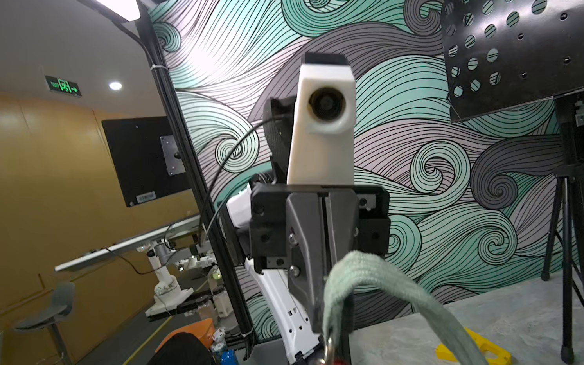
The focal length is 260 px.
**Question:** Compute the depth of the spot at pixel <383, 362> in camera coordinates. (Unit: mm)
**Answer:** 518

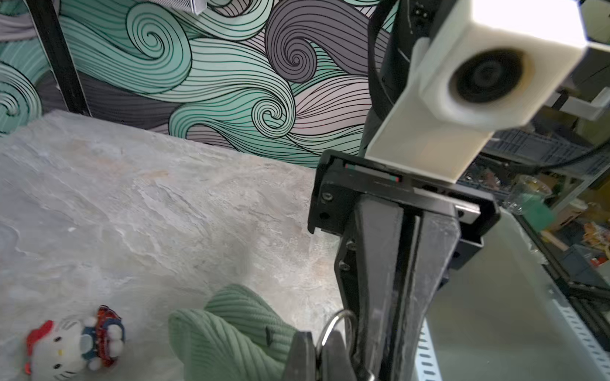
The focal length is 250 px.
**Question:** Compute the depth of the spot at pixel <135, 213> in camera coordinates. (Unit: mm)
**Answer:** 464

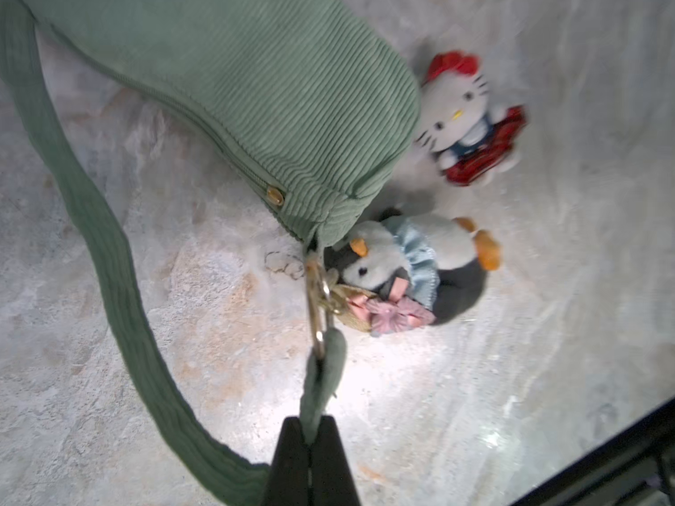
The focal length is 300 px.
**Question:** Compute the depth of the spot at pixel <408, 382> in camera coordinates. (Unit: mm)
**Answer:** 265

